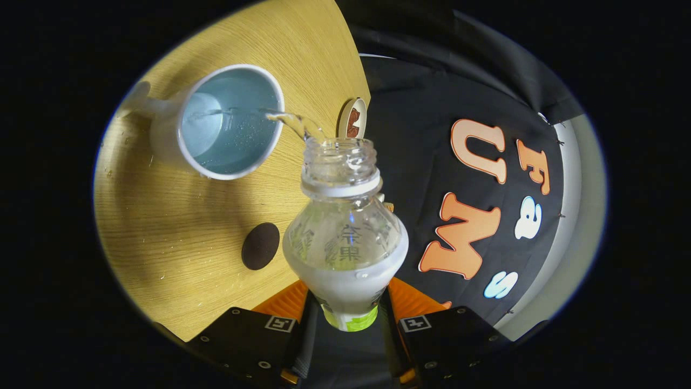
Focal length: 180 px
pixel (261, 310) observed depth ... 3.0 in
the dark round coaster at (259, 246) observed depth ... 11.1 in
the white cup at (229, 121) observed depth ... 4.5 in
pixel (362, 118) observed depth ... 21.2 in
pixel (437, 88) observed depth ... 24.3 in
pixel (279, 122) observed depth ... 4.1 in
